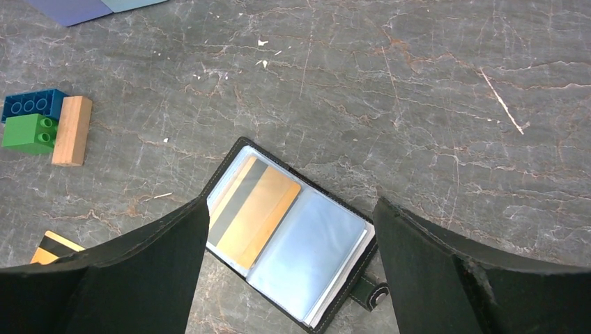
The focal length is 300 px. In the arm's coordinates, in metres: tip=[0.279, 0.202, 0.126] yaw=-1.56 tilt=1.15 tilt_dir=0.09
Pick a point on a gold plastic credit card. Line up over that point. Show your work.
Gold plastic credit card: pixel (251, 205)
Going straight down, the gripper lands at: (313, 219)
Offset right in the image ~ -0.055 m
Offset up in the image ~ 0.013 m
Image right, in the arm's axes = (cos(yaw), sin(yaw)) = (cos(-1.56), sin(-1.56)) = (0.011, -1.000)
Image up, in the arm's axes = (-sin(yaw), cos(yaw)) = (1.000, 0.011)
Move = offset right * image right + offset up * image up = -0.055 * (0.011, -1.000) + 0.013 * (1.000, 0.011) = (0.012, 0.055) m
Target = tip + move = (0.279, 0.202) + (0.012, 0.055) = (0.291, 0.257) m
Length of the move = sqrt(0.012**2 + 0.055**2) = 0.056 m
Lined up before moving (within 0.02 m)? 0.056 >= 0.02, so no
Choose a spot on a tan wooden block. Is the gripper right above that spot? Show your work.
Tan wooden block: pixel (77, 107)
Going straight down, the gripper lands at: (313, 219)
Offset right in the image ~ -0.252 m
Offset up in the image ~ 0.121 m
Image right, in the arm's axes = (cos(yaw), sin(yaw)) = (cos(-1.56), sin(-1.56)) = (0.011, -1.000)
Image up, in the arm's axes = (-sin(yaw), cos(yaw)) = (1.000, 0.011)
Move = offset right * image right + offset up * image up = -0.252 * (0.011, -1.000) + 0.121 * (1.000, 0.011) = (0.118, 0.253) m
Target = tip + move = (0.279, 0.202) + (0.118, 0.253) = (0.397, 0.455) m
Length of the move = sqrt(0.118**2 + 0.253**2) = 0.279 m
Lined up (within 0.02 m)? 0.279 >= 0.02, so no
